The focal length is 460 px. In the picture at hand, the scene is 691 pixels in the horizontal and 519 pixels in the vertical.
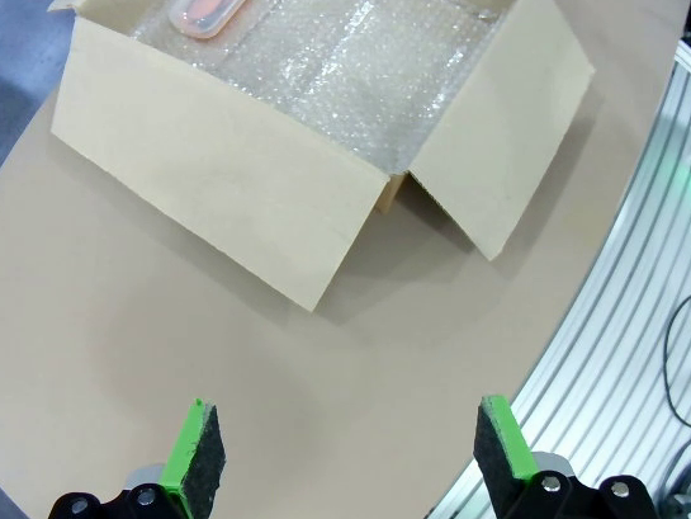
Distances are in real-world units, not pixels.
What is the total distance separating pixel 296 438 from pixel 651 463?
0.518 meters

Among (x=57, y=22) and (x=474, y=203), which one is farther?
(x=57, y=22)

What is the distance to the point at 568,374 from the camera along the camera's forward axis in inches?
21.05

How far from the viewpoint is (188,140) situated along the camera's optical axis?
354 mm

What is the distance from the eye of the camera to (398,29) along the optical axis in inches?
17.01

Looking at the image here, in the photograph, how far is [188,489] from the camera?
3.90 inches

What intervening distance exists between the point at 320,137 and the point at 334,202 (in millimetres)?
48

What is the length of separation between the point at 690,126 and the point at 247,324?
28.99 inches

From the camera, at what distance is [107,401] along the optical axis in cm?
39.0

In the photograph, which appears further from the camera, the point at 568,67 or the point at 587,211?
the point at 587,211

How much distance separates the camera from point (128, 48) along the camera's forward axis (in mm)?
343

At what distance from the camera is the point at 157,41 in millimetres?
432

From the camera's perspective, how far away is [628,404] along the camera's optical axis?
0.528m

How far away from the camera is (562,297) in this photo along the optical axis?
1.330 ft

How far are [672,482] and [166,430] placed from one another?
69.1 cm

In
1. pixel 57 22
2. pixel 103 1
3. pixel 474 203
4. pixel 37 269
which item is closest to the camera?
pixel 474 203

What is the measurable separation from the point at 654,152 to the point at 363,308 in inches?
20.89

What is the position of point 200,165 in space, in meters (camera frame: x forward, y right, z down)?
(0.358, -0.117, -0.078)

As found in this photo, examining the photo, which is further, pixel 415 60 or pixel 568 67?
pixel 415 60

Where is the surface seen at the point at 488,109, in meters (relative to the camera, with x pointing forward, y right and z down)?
(0.332, 0.111, -0.116)

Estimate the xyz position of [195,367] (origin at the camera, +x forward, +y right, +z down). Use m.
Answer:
(0.395, -0.136, 0.097)

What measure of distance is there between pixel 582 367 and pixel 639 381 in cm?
10.3

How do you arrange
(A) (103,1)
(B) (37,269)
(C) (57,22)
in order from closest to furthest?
1. (A) (103,1)
2. (B) (37,269)
3. (C) (57,22)
